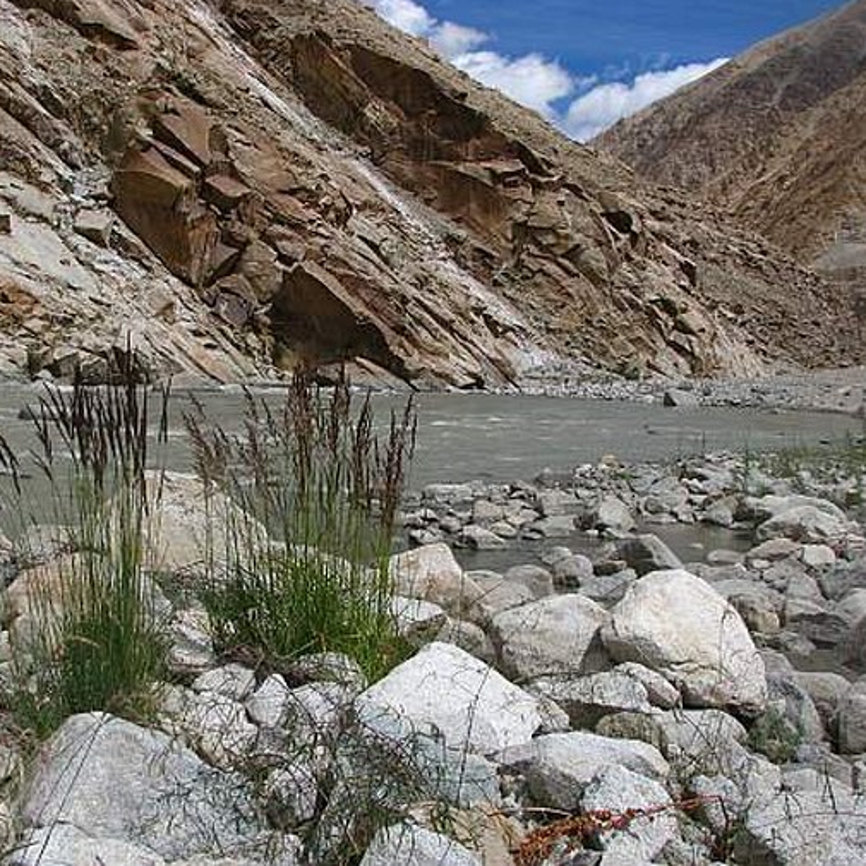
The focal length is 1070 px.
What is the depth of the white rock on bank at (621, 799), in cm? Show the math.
Edges: (627, 768), (627, 863)
Actual span ≈ 22.8 cm
Apparent span = 863 - 768 = 95 px
Depth = focal length * actual span / apparent span = 1070 * 22.8 / 95 = 256.8 cm
